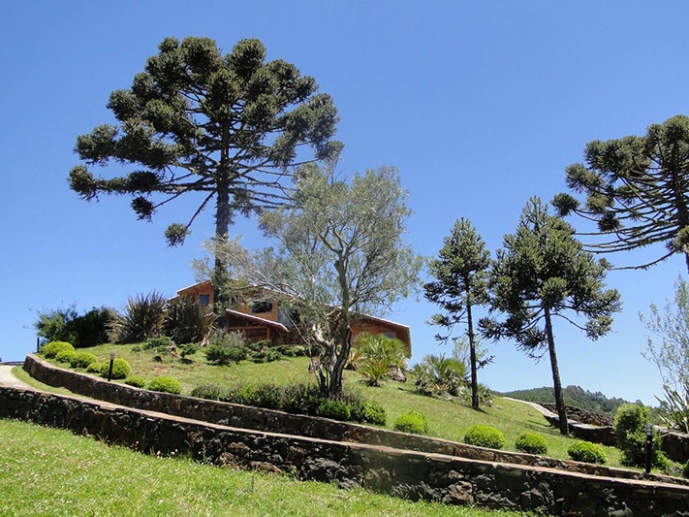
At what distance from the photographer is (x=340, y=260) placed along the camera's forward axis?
53.8ft

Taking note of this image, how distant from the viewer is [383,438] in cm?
1162

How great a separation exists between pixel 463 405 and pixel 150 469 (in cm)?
1627

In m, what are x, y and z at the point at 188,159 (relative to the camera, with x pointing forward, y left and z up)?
(30.78, 8.95, 5.67)

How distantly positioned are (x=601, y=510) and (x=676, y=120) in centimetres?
1923

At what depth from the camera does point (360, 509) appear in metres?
7.03

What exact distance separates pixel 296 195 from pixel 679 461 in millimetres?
13749

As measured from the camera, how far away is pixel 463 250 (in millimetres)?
26495

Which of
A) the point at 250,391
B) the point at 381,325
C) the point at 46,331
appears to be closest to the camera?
the point at 250,391

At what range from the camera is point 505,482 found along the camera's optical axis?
788 cm

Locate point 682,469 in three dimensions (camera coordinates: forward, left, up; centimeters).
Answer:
(1117, -720, -450)

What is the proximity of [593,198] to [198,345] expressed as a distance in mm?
19168

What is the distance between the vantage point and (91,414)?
10.6 metres

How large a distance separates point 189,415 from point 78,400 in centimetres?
299

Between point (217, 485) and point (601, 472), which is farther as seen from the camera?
point (601, 472)

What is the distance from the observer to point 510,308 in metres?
24.0

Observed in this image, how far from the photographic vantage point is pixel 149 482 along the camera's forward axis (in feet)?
23.0

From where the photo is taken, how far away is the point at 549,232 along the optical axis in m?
24.4

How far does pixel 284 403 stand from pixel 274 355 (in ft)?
32.4

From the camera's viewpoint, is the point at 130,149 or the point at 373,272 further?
the point at 130,149

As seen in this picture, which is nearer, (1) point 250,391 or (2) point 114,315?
(1) point 250,391

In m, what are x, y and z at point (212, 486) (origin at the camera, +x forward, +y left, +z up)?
(7.12, 1.75, -3.03)

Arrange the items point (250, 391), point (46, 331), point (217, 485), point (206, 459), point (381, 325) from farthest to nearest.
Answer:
point (381, 325) → point (46, 331) → point (250, 391) → point (206, 459) → point (217, 485)
